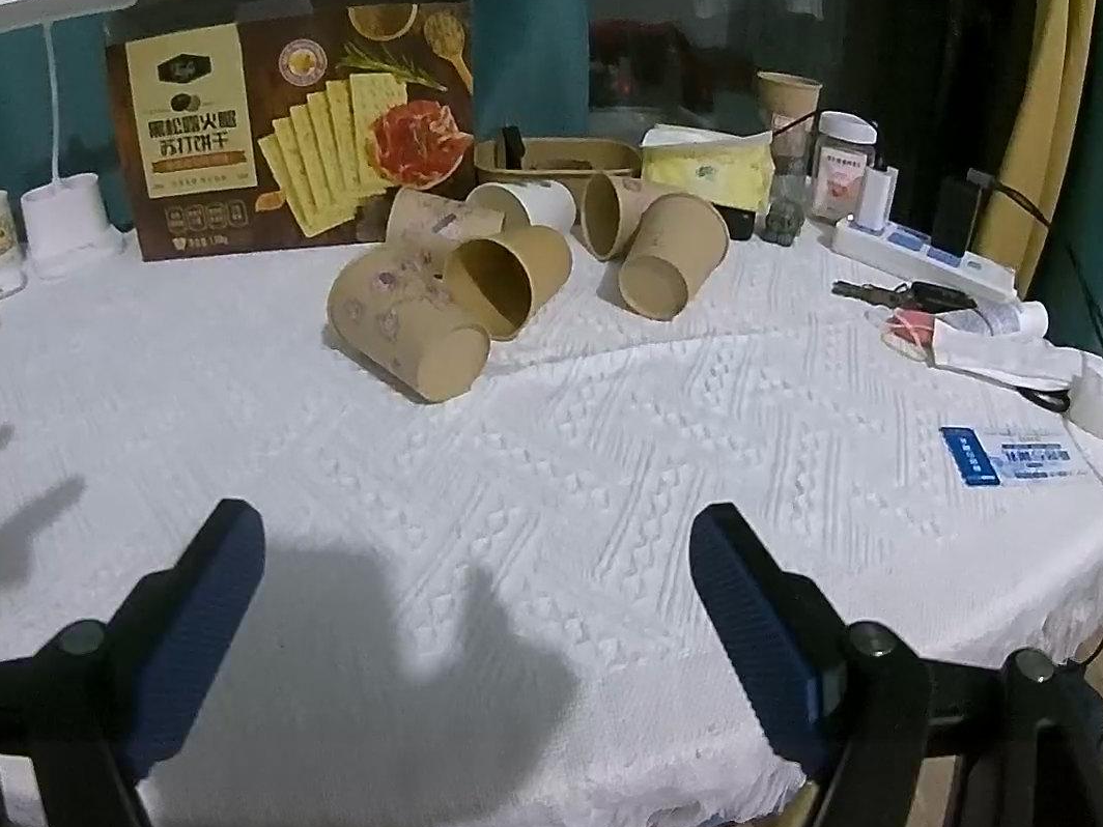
If a cursor that belongs on the white desk lamp at pixel x=68, y=230 sat on the brown paper cup at pixel x=386, y=305 instead, which way would it be off, right or left? Answer: right
If the white desk lamp at pixel x=68, y=230's image x-coordinate (increasing rightward) were mistakenly reported using the brown paper cup at pixel x=386, y=305's, would the value be too large or too small? Answer: too large
